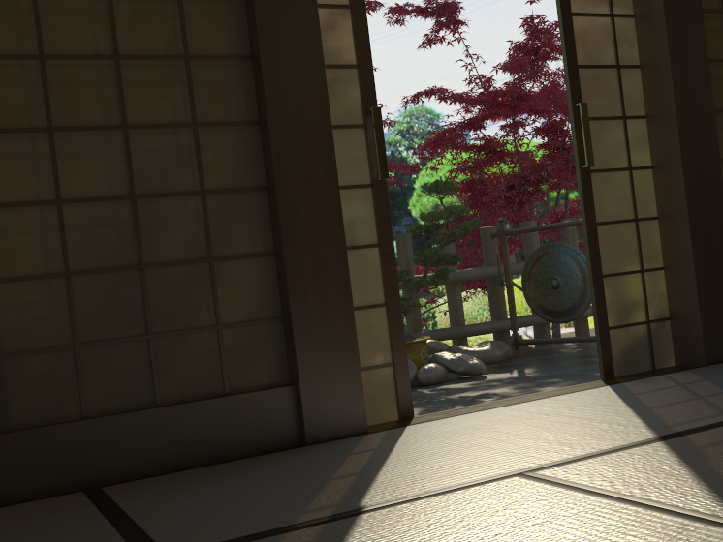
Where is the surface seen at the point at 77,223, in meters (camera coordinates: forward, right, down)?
(2.95, -0.98, -0.17)

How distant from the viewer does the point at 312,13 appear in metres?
3.30

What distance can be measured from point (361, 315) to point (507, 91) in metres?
4.97

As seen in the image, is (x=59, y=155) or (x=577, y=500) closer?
(x=577, y=500)

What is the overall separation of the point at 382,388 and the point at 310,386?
45 centimetres

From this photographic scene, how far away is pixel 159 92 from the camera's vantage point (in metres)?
3.11

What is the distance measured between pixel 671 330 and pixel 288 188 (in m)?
2.16

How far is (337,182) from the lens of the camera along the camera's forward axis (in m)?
3.30

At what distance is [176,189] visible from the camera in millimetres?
3114

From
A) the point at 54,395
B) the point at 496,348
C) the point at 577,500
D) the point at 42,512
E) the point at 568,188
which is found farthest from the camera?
the point at 568,188

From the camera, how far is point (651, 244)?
425 centimetres

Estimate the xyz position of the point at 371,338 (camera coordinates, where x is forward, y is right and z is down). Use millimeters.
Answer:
(3544, 41, 278)

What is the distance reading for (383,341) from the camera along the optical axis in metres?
3.57

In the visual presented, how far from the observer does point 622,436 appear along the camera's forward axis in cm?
268

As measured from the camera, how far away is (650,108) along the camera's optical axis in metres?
4.23

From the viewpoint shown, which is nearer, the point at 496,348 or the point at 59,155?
the point at 59,155

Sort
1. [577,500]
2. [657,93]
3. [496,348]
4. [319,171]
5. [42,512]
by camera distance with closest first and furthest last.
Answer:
1. [577,500]
2. [42,512]
3. [319,171]
4. [657,93]
5. [496,348]

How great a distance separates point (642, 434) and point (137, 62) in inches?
84.0

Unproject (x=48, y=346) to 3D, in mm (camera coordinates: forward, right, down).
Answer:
(2881, -1060, 255)

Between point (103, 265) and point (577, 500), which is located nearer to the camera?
point (577, 500)

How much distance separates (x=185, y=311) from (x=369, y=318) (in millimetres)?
809

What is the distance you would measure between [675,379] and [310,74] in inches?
79.2

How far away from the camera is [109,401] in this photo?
9.70ft
